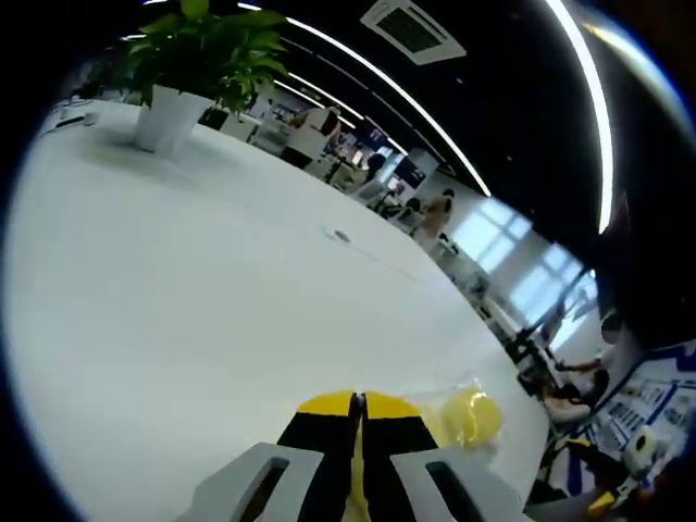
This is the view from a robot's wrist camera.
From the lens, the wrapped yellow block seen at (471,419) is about 7.7 in away.
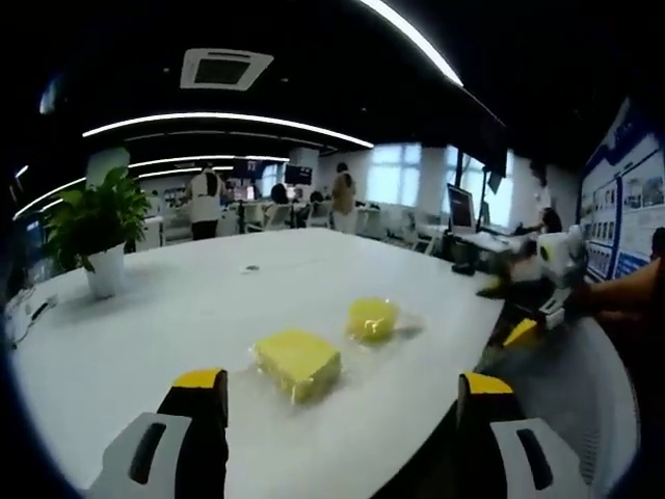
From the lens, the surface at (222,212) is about 106.0 in away.
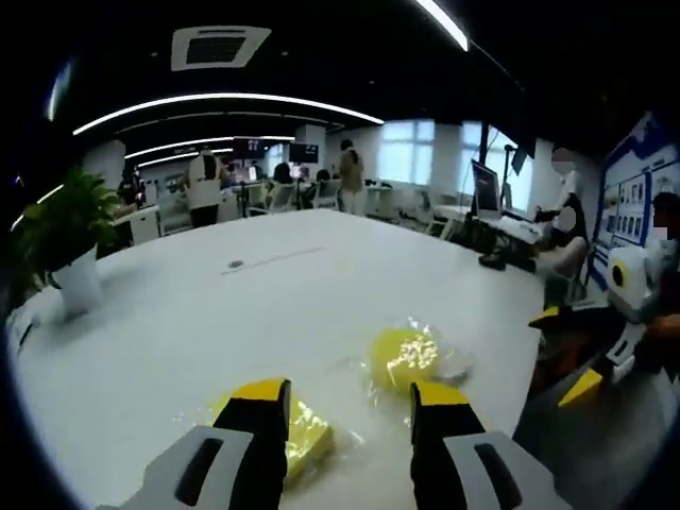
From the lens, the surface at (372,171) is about 207.8 in away.
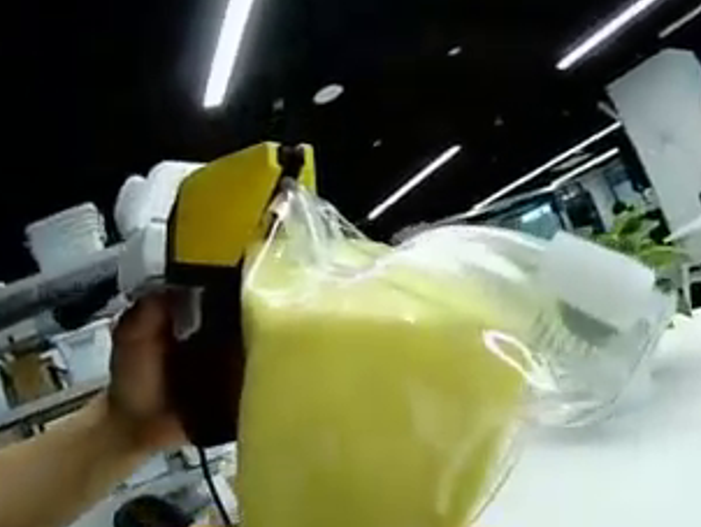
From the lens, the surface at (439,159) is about 219.4 in away.
